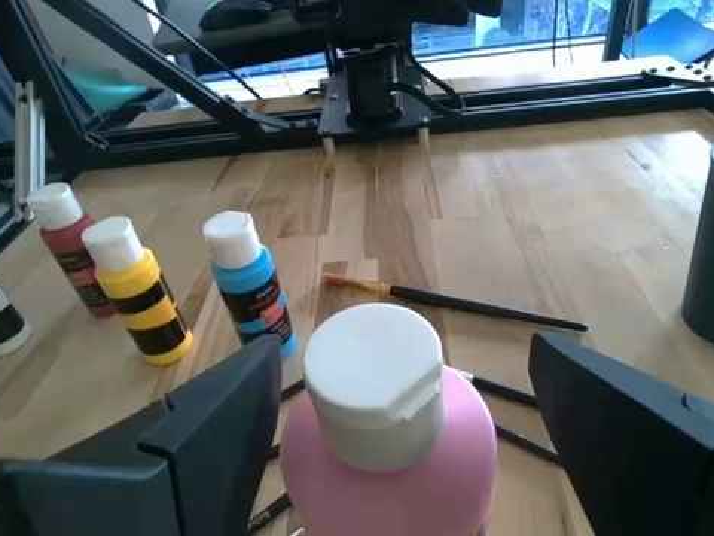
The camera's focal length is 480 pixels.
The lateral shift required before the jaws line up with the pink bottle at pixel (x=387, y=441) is 0.007 m to the left.
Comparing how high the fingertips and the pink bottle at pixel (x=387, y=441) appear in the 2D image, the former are higher.
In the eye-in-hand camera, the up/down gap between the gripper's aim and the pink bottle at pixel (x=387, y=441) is 0.005 m down.
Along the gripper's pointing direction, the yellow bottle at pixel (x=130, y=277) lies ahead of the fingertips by 0.159 m.
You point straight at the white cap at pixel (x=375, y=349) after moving 0.009 m to the left and 0.009 m up.
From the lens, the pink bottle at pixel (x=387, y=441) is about 0.089 m away.
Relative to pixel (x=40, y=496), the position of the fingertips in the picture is higher.
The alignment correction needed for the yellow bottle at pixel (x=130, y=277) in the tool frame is 0.148 m to the left and 0.046 m down.
